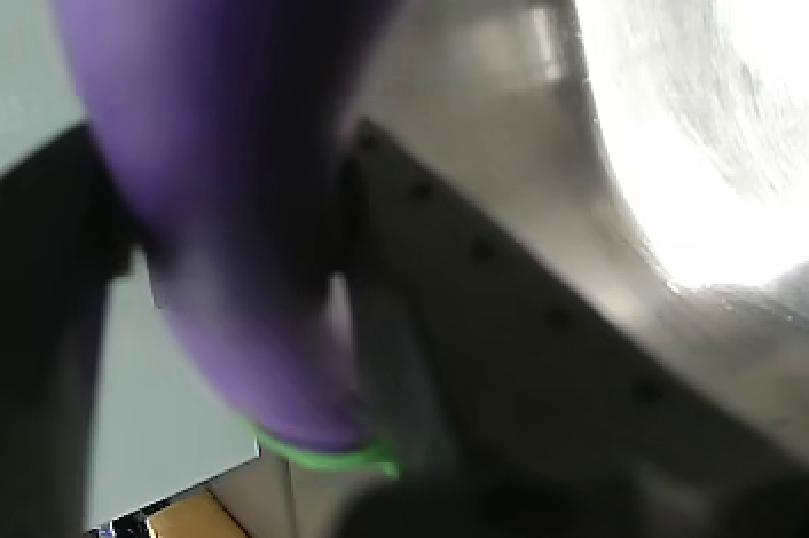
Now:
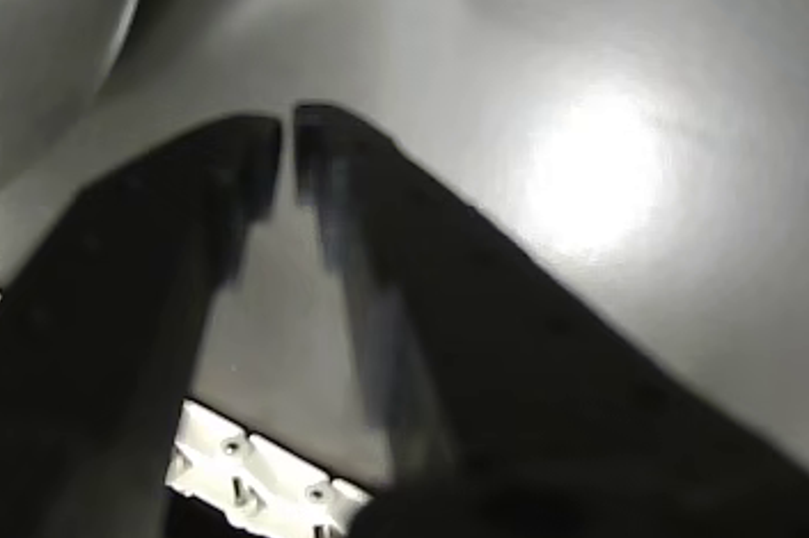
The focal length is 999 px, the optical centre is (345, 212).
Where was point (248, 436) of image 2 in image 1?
out of view
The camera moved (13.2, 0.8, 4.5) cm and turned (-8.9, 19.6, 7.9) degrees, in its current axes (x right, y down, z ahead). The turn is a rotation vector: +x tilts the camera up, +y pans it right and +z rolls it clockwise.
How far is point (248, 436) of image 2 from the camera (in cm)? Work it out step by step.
Match in image 1: out of view, so can't triangulate
Estimated depth ≈ 23.7 cm
